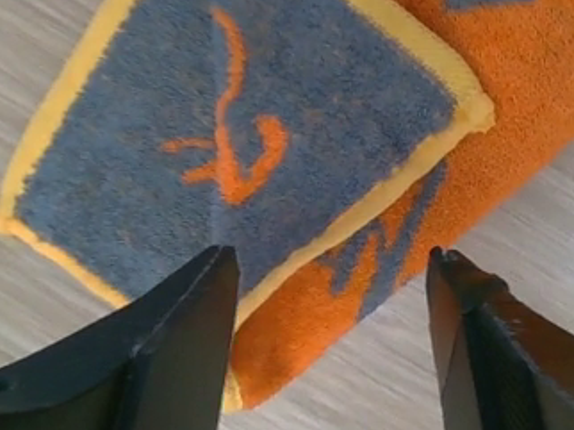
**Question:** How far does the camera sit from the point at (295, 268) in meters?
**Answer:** 0.200

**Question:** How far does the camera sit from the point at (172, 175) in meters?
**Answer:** 0.216

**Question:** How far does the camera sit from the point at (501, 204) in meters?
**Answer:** 0.194

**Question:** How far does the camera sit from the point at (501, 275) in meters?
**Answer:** 0.201

